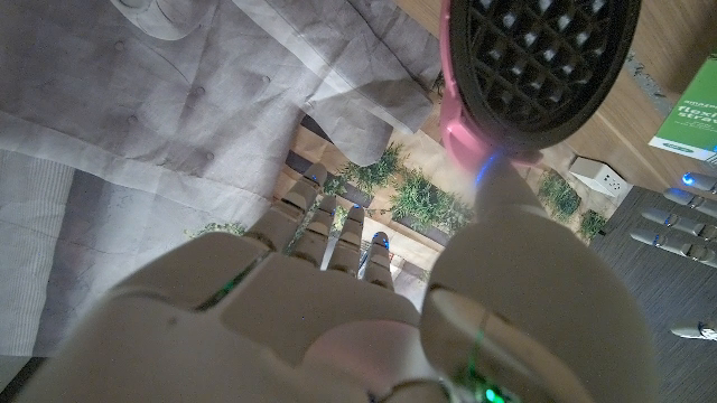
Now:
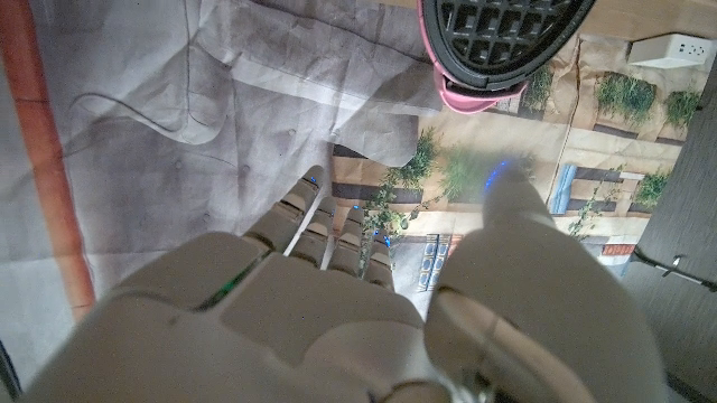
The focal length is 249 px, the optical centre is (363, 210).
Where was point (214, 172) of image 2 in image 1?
[161, 77]
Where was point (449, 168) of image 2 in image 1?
[403, 188]
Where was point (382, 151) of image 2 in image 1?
[349, 144]
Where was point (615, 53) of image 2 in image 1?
[563, 157]
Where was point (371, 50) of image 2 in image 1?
[373, 45]
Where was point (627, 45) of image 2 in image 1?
[573, 156]
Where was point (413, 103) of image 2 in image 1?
[394, 114]
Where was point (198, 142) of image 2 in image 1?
[154, 35]
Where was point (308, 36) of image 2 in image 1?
out of view
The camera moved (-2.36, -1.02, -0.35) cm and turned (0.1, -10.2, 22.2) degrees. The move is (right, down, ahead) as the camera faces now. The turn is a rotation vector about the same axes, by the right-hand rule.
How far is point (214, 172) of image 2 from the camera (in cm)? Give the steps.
In image 1: (161, 77)
Lens distortion: small, but non-square pixels can throw off triangulation
Estimated depth ≈ 43.8 cm
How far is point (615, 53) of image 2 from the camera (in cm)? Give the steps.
In image 1: (563, 157)
Lens distortion: small, but non-square pixels can throw off triangulation
Estimated depth ≈ 59.4 cm
